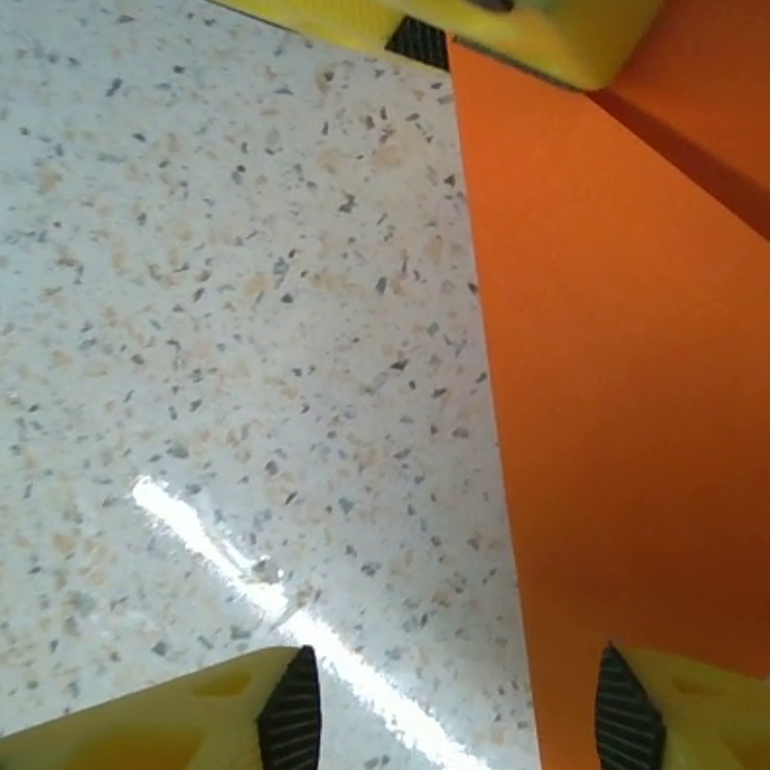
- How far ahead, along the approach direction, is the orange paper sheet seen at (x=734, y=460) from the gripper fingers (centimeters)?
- roughly 2.9 cm
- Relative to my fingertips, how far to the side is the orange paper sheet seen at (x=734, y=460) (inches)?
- right by 1.6 in
